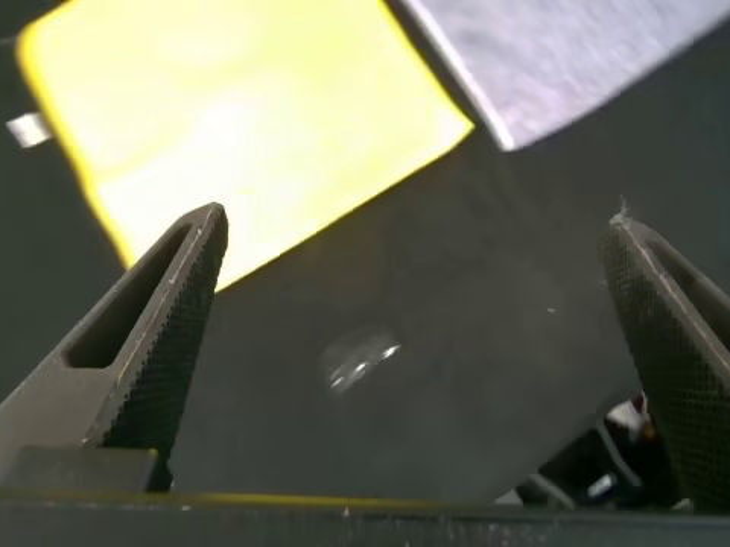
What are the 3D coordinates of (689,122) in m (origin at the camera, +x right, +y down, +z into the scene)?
(0.275, -0.128, 0.411)

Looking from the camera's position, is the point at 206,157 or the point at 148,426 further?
the point at 206,157

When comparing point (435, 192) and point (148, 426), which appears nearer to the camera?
point (148, 426)

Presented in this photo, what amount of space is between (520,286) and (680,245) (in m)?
0.136

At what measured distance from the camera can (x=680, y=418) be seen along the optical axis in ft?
0.290

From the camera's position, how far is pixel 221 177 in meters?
0.400

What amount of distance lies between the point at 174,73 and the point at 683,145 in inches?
16.98

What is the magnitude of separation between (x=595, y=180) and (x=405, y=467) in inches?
10.95

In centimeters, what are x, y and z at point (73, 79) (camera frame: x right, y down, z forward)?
(-24.4, -16.2, 40.8)

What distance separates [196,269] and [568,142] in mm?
382

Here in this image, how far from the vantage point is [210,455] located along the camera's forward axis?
37.9 cm

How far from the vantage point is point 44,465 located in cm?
6.1

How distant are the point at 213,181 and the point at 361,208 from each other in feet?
0.400

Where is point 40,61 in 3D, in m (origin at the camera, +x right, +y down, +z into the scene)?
(-0.274, -0.179, 0.411)

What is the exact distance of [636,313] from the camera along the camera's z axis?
10.3cm

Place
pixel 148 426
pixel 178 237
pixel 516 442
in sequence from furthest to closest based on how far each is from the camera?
pixel 516 442
pixel 178 237
pixel 148 426

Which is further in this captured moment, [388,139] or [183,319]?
[388,139]

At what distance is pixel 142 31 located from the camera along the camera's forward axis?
41.1 centimetres

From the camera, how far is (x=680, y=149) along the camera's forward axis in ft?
1.335

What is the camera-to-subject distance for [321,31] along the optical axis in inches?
16.35

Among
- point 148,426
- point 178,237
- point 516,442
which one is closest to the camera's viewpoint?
point 148,426

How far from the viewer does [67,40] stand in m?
0.412

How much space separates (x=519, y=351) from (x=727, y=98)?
0.936 ft
